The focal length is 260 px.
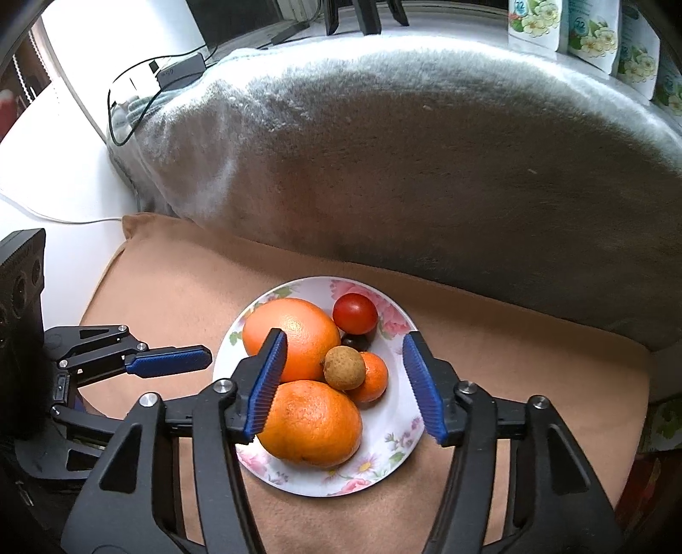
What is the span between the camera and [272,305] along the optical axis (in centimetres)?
18.7

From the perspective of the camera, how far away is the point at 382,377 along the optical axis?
0.171m

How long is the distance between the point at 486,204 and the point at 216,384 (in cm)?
14.7

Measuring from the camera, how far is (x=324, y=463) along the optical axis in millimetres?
128

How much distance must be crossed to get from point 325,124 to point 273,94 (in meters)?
0.037

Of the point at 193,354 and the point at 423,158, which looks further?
the point at 193,354

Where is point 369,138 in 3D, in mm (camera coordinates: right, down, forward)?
(13, -65, 119)

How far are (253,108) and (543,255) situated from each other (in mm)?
197

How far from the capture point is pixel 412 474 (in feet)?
0.488

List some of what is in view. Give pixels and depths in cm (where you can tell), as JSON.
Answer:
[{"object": "red tomato", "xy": [354, 313], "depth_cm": 18.5}, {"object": "tan cushion", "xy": [532, 375], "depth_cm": 15.8}, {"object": "small orange fruit", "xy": [375, 376], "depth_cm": 16.9}, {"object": "adapter", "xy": [170, 72]}, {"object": "thick grey plush blanket", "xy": [426, 170], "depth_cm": 12.2}, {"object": "brown longan", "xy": [344, 367], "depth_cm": 15.3}]

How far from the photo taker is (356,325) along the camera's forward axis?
0.606 ft

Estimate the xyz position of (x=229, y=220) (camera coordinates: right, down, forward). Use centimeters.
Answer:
(-11.0, -4.7, 23.5)

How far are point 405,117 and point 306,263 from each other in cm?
18.9

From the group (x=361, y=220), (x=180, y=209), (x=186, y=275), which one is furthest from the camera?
(x=186, y=275)

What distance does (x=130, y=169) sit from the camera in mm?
320

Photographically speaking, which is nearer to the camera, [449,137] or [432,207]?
[449,137]

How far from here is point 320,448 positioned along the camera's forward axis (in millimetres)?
123

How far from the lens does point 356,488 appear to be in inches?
5.15
